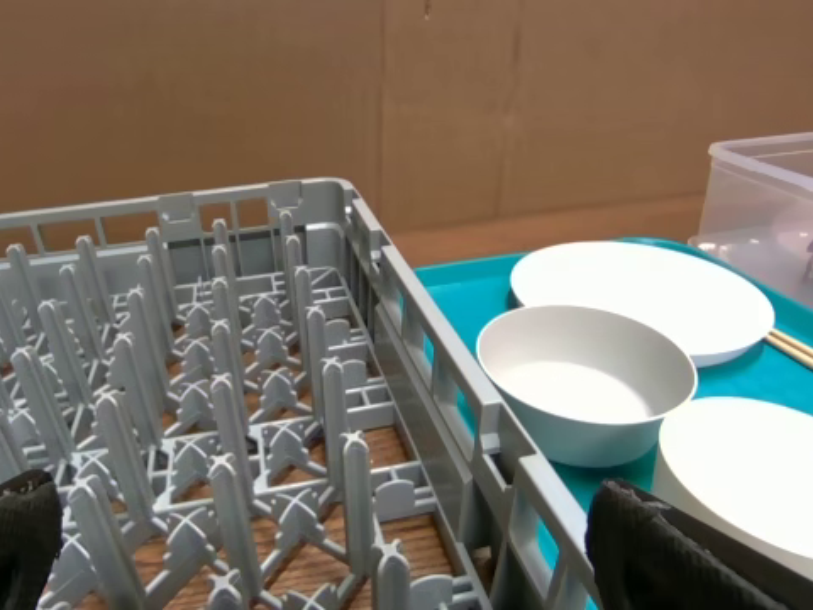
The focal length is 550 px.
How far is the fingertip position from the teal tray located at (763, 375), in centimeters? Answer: 40.8
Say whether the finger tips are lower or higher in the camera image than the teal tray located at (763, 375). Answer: lower
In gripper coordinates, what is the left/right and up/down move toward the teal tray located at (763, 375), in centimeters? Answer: right by 29.9, then down by 13.4
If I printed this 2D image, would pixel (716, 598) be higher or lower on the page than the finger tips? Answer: lower
